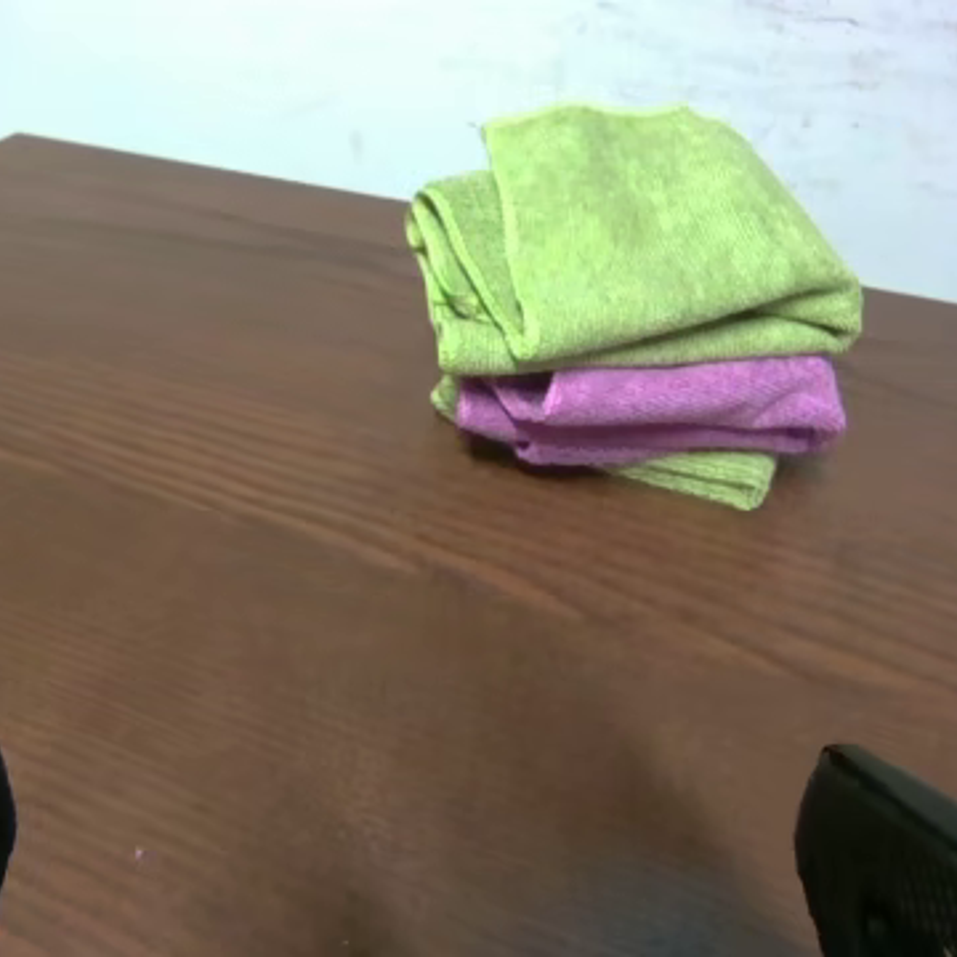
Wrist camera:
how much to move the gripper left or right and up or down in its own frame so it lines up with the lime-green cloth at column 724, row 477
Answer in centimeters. right by 13.7, down by 8.5
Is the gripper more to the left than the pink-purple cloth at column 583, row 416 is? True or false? true
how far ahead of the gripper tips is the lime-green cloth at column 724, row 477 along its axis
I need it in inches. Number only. 10.0
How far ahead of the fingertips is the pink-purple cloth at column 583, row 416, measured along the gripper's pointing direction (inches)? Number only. 9.1
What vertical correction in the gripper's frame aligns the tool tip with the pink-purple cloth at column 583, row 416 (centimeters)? down by 4.9
